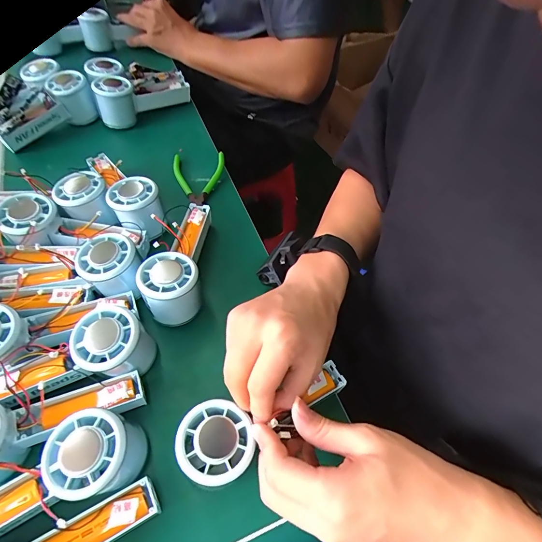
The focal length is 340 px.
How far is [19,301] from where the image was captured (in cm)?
33.2

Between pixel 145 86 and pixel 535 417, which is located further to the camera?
pixel 145 86

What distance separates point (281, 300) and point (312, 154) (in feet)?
2.999

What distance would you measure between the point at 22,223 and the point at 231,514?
0.349 m

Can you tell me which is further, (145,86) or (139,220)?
(145,86)

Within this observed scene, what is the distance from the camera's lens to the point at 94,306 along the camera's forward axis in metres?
0.337

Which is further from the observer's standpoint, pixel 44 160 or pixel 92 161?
pixel 44 160

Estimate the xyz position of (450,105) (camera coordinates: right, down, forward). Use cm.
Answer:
(11.9, -10.9, 22.3)

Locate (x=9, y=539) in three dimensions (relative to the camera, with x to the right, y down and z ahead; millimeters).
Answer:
(-197, 202, 255)

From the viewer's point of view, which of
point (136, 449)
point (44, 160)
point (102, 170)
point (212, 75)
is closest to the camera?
point (136, 449)

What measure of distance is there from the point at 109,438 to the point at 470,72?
1.137 ft

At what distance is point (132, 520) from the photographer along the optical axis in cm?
24.5

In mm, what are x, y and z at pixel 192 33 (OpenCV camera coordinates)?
(-149, -453, 647)

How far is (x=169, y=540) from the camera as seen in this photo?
0.266 metres

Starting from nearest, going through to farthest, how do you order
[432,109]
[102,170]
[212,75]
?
[432,109]
[102,170]
[212,75]

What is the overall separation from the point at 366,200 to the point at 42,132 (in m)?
0.501

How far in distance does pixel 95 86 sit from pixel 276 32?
11.53 inches

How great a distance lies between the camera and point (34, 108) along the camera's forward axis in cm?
51.0

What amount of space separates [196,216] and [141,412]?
221 mm

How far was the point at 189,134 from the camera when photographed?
0.545 meters

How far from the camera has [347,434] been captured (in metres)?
0.235

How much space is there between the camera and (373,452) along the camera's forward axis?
220mm

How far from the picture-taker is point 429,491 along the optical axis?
201 mm
